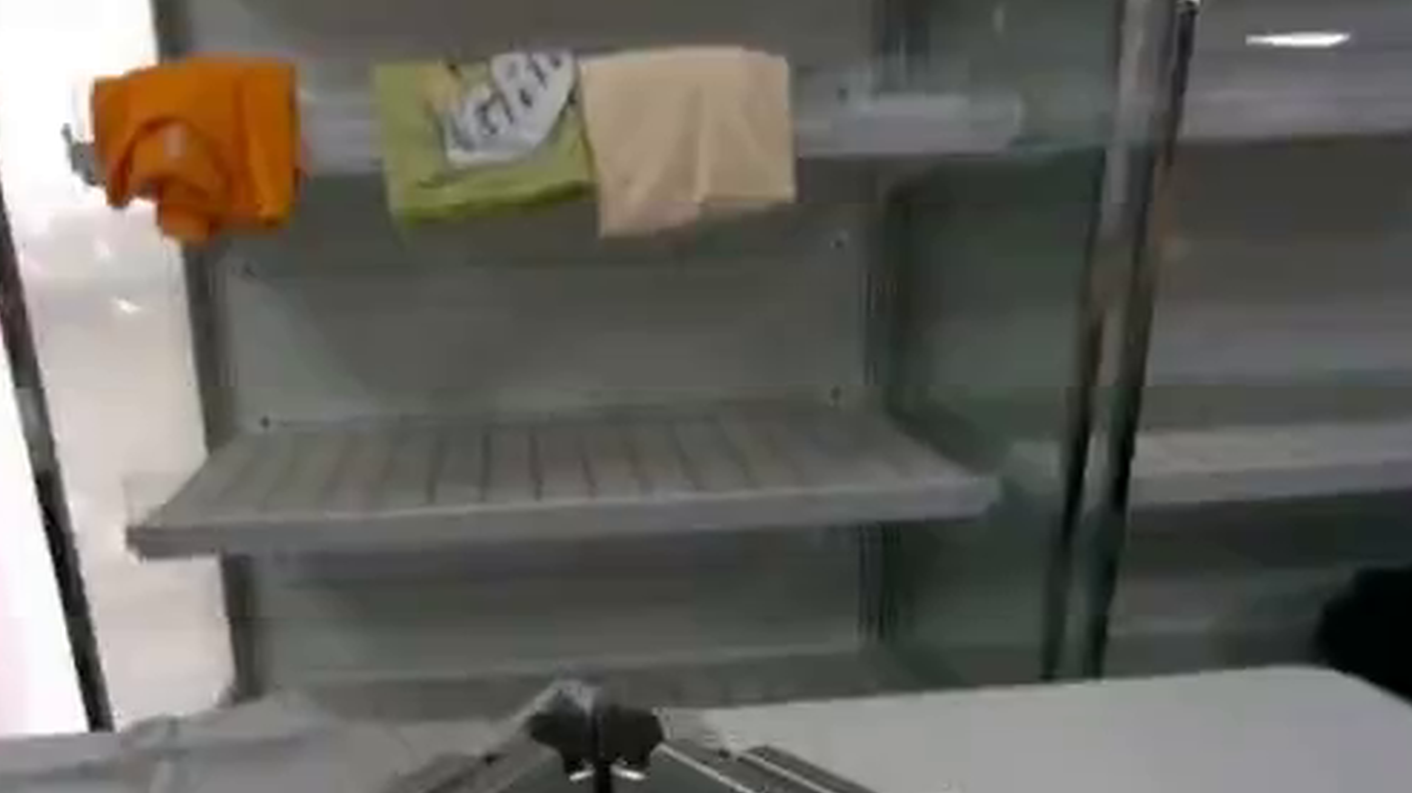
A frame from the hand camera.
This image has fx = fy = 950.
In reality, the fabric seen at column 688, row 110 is 18.8 centimeters wide.
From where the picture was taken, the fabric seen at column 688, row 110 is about 87.4 centimeters away.
